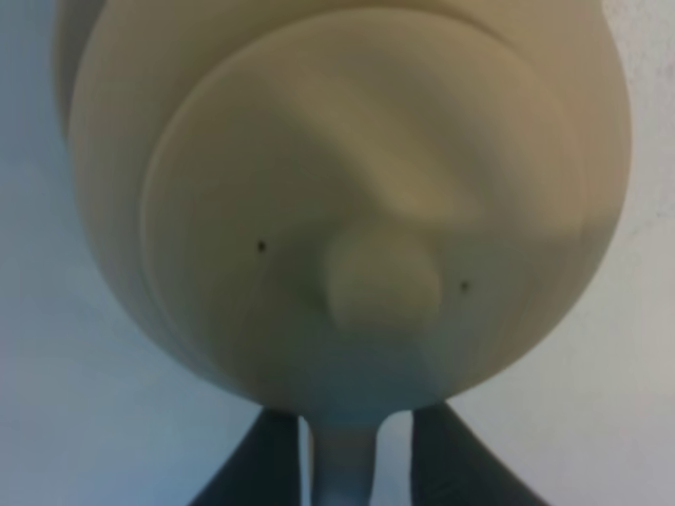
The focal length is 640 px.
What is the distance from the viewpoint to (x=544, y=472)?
0.732ft

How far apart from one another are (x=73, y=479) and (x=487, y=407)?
0.14 metres

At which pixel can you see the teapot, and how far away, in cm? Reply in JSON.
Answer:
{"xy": [348, 158], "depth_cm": 7.9}

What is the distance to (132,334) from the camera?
7.30 inches

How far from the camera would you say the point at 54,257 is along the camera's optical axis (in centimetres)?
17.1

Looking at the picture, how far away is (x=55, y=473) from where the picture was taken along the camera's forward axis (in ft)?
0.70

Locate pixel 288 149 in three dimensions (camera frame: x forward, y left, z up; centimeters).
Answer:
(7.9, 0.6, 1.2)

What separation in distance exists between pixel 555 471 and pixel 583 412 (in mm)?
28

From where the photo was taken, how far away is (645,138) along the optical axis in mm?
160

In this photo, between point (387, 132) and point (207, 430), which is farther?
point (207, 430)

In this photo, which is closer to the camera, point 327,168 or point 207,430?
point 327,168

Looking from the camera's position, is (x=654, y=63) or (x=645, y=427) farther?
(x=645, y=427)

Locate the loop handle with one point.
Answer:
(343,464)

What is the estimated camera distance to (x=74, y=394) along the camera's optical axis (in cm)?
19.7

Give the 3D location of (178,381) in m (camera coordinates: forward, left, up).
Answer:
(0.196, 0.048, -0.040)

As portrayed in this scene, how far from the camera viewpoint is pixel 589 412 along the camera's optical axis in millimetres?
209

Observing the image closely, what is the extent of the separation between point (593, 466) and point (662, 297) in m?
0.07

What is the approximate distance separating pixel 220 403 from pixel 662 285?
0.14 m

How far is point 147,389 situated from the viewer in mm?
197
